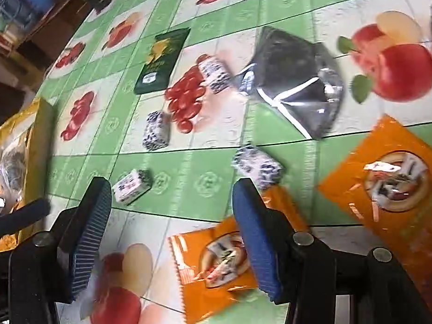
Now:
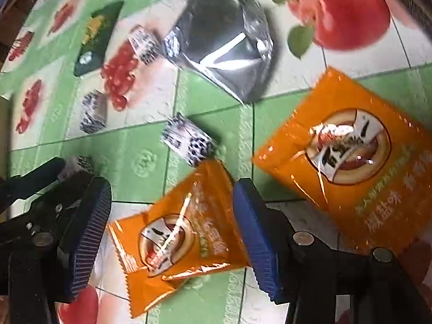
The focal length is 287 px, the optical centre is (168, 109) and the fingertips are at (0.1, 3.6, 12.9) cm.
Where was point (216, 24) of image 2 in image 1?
[290, 66]
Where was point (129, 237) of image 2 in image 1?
[192, 250]
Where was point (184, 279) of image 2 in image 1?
[240, 292]
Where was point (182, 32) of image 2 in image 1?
[257, 68]
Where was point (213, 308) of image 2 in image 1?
[265, 320]
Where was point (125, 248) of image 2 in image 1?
[186, 261]
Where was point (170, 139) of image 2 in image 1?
[241, 164]
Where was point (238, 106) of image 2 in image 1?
[304, 141]
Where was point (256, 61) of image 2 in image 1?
[324, 103]
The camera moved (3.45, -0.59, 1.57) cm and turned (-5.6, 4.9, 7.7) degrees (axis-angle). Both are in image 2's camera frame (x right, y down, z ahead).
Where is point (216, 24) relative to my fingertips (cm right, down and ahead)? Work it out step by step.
In image 1: (290, 66)
Lens distortion: too large to triangulate
Estimated depth: about 17.7 cm
Right of the camera: about 3.1 cm
Down from the camera: about -5.5 cm
Offset = (right, down, depth) - fingertips = (3.1, -5.5, 17.7) - (0.1, 3.6, 12.9) = (3.0, -9.1, 4.8) cm
Would the fingertips close on that exact spot? no
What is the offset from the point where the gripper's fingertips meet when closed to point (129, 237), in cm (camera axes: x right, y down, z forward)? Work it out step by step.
In image 1: (192, 250)
Lens distortion: too large to triangulate
Estimated depth: about 15.7 cm
Right of the camera: about -2.3 cm
Down from the camera: about 7.6 cm
Offset = (right, down, depth) - fingertips = (-2.3, 7.6, 15.7) - (0.1, 3.6, 12.9) = (-2.4, 4.0, 2.8) cm
Would the fingertips close on that exact spot? no
